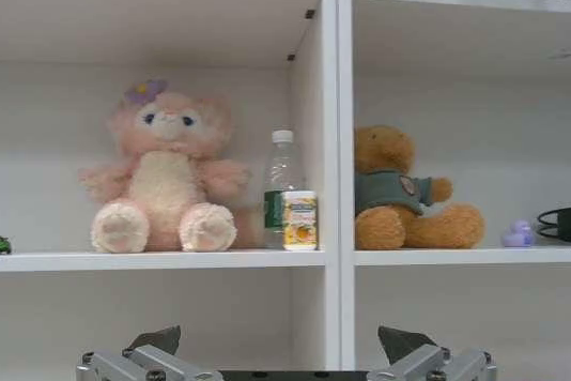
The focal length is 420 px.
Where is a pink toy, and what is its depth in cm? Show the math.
Position in the image: (164, 195)
Opposite edges: (100, 167), (243, 165)
Size in the image = sqrt((243 - 100)^2 + (167 - 165)^2) = 143 px
Physical size ≈ 20.8 cm
Depth = focal length * physical size / size in the image = 420 * 20.8 / 143 = 61.1 cm
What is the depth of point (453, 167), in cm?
80.3
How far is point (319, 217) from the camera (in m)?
0.562
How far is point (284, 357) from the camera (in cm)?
76.8
